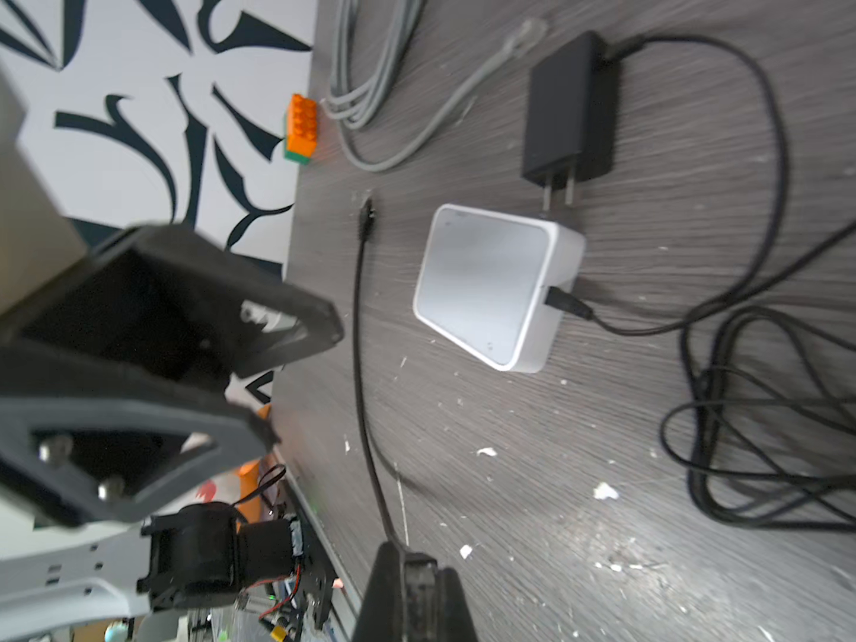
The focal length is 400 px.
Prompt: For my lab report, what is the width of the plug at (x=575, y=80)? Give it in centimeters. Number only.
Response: 4.0

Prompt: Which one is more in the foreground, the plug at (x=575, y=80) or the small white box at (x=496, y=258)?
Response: plug

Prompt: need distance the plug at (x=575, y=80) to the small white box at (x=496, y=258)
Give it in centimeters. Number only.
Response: 7.8

